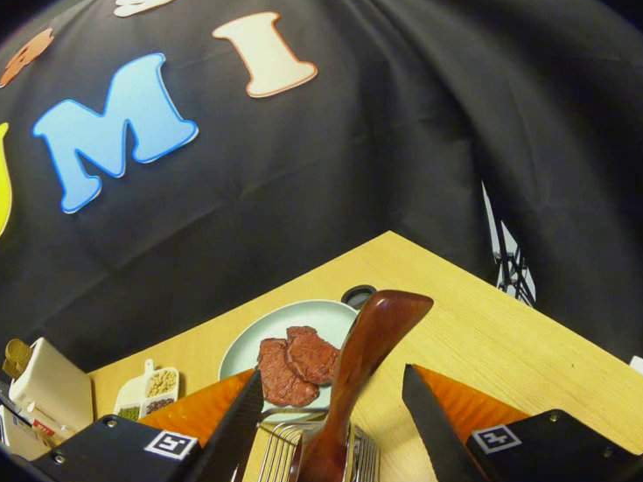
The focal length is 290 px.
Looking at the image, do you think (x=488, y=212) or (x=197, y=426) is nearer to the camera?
(x=197, y=426)

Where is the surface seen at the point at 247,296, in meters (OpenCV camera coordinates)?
(-0.165, 0.139, 0.596)

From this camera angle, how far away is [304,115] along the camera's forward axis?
54.4 cm

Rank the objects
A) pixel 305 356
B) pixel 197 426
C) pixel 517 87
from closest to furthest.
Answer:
1. pixel 197 426
2. pixel 305 356
3. pixel 517 87

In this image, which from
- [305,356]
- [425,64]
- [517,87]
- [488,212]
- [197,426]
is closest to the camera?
[197,426]

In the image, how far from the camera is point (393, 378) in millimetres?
253

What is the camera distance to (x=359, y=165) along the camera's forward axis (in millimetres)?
600

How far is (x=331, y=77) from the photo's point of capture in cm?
53.8

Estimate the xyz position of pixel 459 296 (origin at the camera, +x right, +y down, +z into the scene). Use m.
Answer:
(0.177, 0.080, 0.324)

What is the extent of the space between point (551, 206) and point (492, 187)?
15.9cm

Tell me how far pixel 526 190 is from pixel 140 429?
658 millimetres

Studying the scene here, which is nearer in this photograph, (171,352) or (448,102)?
(171,352)

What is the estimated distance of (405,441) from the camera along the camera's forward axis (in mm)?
177

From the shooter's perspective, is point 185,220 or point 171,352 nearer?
point 171,352

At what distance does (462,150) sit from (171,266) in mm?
702

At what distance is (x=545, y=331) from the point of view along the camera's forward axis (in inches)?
8.61

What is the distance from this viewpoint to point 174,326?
0.55 metres

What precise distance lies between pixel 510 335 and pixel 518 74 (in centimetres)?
55.1

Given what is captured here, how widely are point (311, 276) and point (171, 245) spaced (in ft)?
0.97

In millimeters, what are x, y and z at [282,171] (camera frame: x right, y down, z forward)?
(-81, -161, 559)

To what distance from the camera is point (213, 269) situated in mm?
559

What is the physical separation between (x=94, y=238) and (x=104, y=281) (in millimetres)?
108

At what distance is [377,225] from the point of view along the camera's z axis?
2.136 feet
